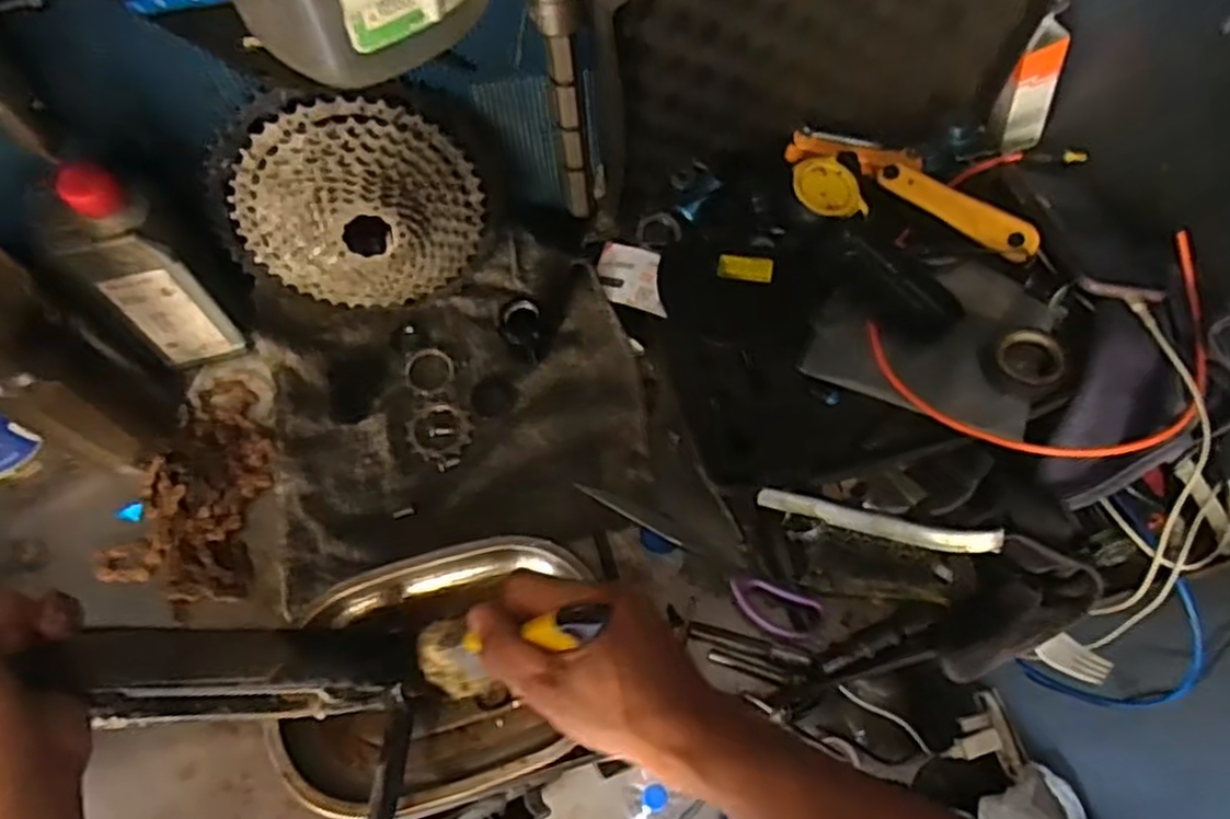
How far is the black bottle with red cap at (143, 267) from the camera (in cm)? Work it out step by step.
Endpoints: (51, 176), (246, 351)
Physical size ~ 17.7 cm
Size in the image = sqrt((246 - 51)**2 + (351 - 176)**2) = 262 px
Focal length ~ 810 px
Distance from the camera = focal length * physical size / size in the image = 810 * 17.7 / 262 = 54.7 cm
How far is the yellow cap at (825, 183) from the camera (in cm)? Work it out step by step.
Endpoints: (792, 187), (860, 187)
Physical size ~ 5.2 cm
Size in the image = 860 - 792 = 68 px
Distance from the camera = focal length * physical size / size in the image = 810 * 5.2 / 68 = 61.9 cm
